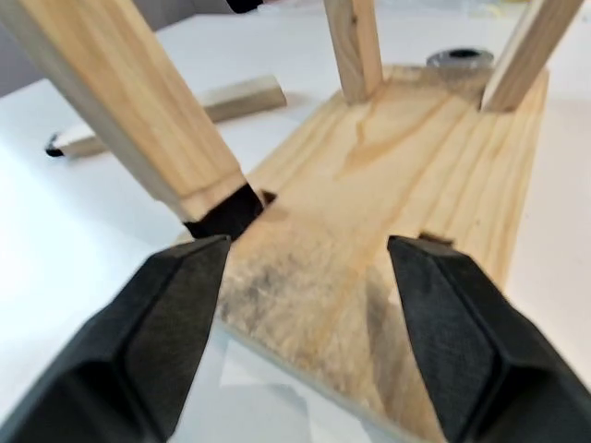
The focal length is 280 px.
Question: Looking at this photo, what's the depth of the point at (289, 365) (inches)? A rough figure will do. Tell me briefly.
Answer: About 4 in.

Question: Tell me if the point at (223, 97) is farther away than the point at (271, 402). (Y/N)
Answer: Y

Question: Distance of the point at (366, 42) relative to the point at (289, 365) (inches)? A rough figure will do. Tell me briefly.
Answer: They're about 9 in apart.

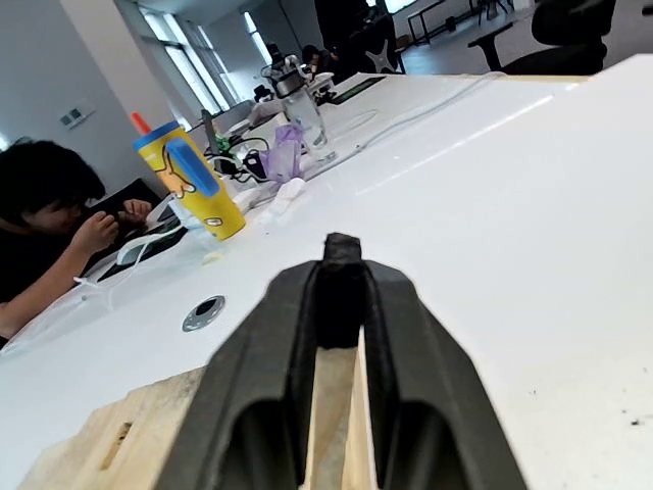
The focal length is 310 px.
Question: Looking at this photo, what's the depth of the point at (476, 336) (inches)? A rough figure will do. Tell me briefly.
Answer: About 8 in.

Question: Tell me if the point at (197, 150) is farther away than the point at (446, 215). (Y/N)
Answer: Y

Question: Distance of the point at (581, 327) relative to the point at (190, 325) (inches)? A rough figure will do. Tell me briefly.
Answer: They're about 15 in apart.

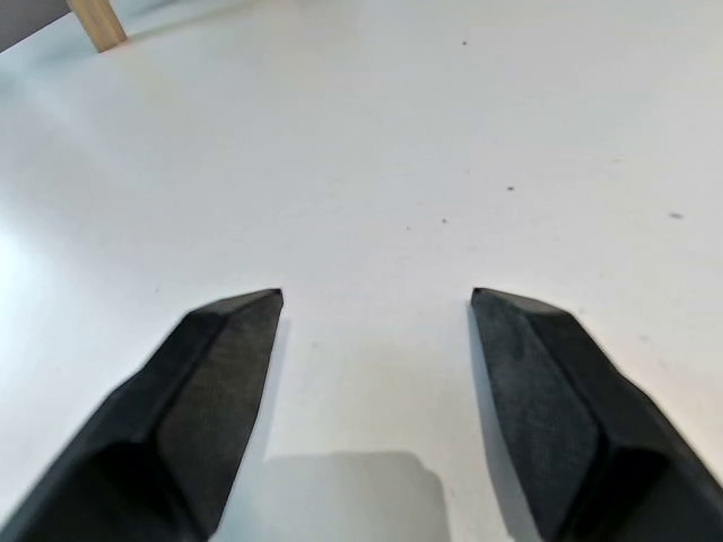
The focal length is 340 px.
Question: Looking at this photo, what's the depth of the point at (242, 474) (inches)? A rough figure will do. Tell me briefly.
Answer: About 3 in.

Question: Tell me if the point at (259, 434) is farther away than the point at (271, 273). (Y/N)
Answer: N

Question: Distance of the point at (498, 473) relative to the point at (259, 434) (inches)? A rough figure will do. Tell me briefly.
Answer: They're about 2 in apart.

